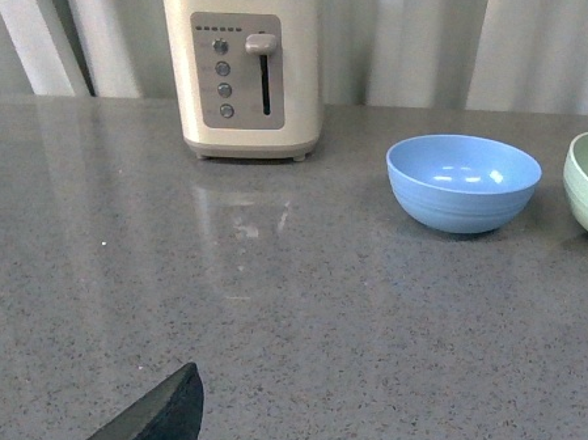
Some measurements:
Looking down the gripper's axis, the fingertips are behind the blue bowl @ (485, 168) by 0.408 m.
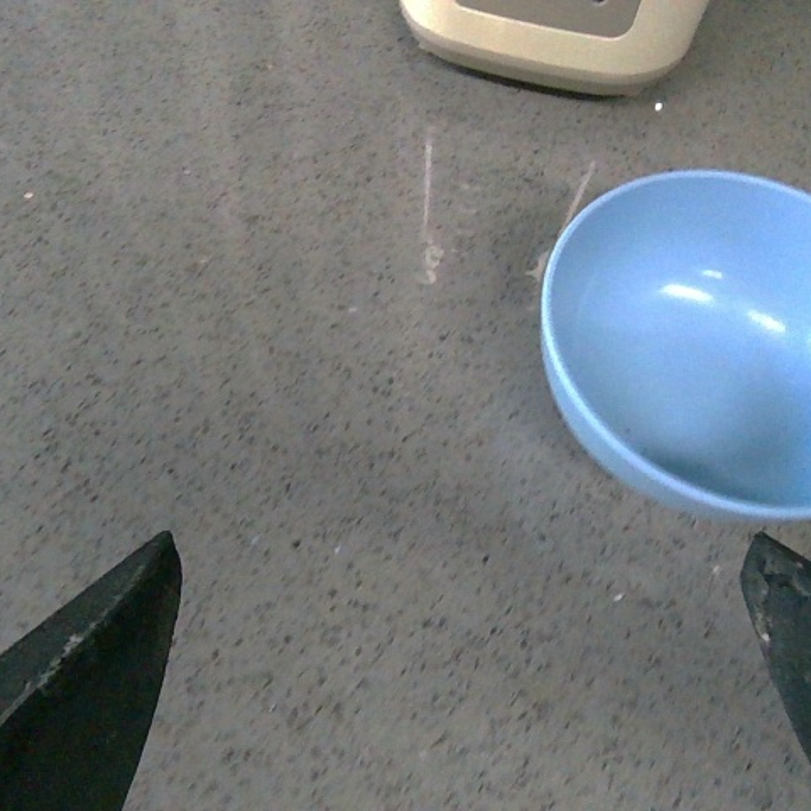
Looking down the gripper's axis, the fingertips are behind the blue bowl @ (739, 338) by 0.178 m.
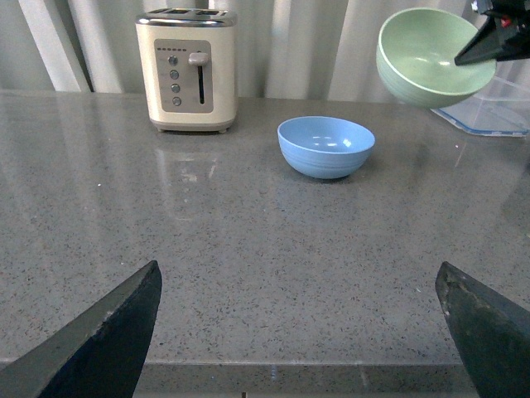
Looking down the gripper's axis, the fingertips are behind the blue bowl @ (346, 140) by 0.400 m.
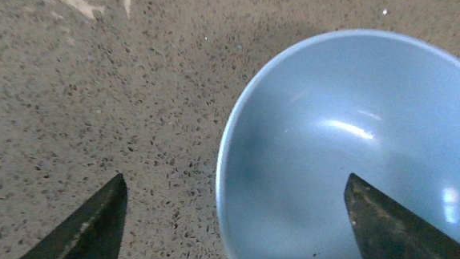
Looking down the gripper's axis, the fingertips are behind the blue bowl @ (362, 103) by 0.062 m.
